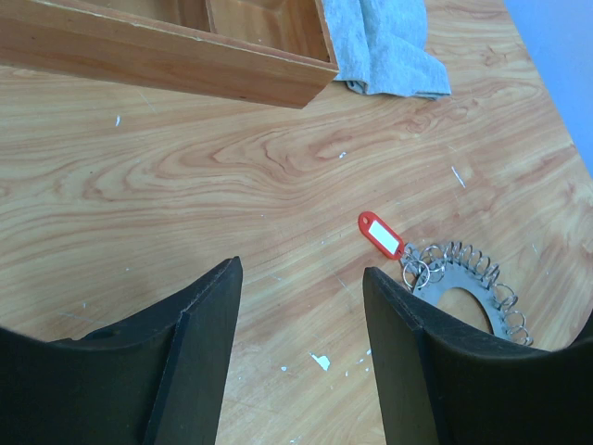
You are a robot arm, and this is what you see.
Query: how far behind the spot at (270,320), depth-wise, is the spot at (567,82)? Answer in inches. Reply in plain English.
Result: How much farther the spot at (567,82) is than the spot at (270,320) from the camera: 15.5 inches.
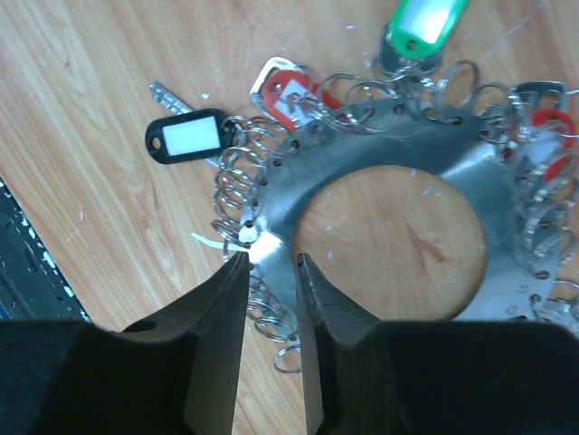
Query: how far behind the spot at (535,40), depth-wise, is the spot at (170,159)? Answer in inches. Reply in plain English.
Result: How much farther the spot at (170,159) is than the spot at (535,40) from the camera: 1.8 inches.
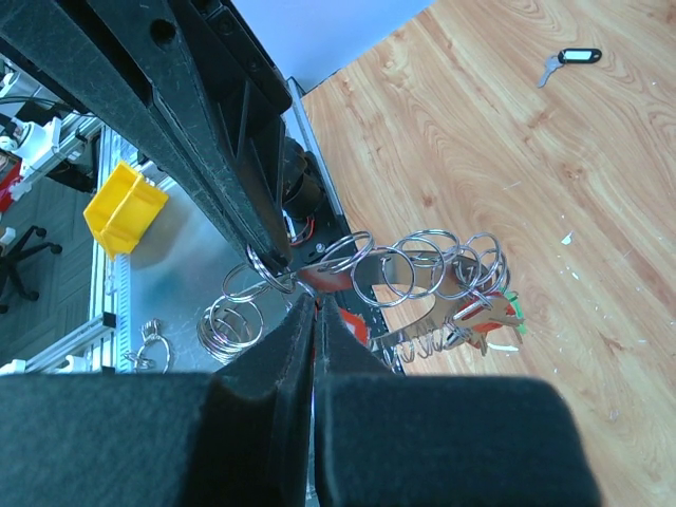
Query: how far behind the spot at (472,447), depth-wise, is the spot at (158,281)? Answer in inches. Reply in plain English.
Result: How much farther the spot at (158,281) is than the spot at (472,447) from the camera: 29.2 inches.
